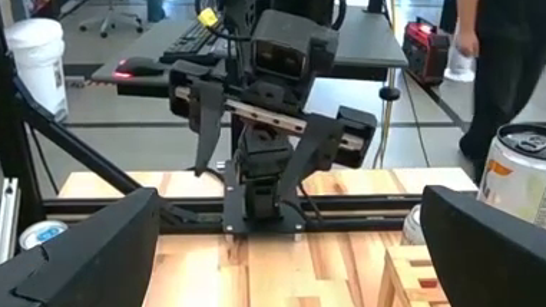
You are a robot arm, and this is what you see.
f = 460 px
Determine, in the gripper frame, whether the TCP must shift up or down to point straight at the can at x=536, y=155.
down
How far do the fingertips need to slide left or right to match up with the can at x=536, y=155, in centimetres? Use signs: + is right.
19
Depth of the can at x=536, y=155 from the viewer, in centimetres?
33
